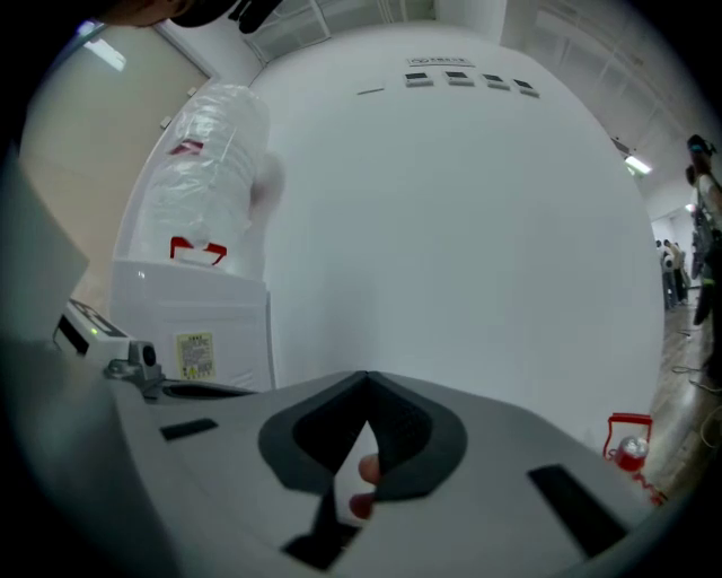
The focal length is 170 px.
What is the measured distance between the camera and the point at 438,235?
0.900 feet

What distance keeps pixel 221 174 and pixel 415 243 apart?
1.286 feet

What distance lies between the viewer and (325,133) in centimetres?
36.2

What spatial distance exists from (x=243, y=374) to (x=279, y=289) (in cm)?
18.3

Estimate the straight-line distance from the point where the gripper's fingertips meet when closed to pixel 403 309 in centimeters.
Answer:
18.6

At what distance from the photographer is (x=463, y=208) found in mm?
266

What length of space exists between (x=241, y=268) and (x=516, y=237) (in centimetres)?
60.2

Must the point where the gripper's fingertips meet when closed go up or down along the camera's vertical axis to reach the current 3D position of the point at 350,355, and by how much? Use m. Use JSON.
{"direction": "down", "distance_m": 0.067}

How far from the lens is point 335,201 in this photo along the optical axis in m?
0.329

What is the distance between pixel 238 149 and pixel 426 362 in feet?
1.849

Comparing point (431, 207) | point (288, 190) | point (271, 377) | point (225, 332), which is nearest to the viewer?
point (225, 332)

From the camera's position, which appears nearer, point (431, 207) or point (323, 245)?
point (431, 207)

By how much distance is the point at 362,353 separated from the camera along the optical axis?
28.7 centimetres

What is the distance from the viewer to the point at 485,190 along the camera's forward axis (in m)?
0.257

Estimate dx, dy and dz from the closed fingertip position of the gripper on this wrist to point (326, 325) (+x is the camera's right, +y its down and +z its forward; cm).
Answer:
(-6.5, 1.7, 20.1)

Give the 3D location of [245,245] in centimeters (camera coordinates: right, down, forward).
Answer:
(-31.2, -11.2, 38.4)

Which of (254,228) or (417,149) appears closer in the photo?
(417,149)

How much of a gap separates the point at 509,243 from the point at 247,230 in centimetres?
58.9

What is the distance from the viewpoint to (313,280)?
32.3cm

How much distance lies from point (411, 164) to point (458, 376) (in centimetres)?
41.0

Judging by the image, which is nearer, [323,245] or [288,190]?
[323,245]

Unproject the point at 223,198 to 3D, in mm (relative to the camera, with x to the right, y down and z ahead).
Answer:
(-269, -172, 246)

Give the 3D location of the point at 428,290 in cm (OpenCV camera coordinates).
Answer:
(10.4, 0.4, 27.1)

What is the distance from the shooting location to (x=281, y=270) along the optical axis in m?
0.345

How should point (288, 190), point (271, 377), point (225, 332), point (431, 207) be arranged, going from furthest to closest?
point (288, 190), point (271, 377), point (431, 207), point (225, 332)

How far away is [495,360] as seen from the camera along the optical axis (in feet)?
0.757

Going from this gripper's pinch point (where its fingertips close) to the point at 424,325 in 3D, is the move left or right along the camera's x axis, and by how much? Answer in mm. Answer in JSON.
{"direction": "right", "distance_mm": 105}
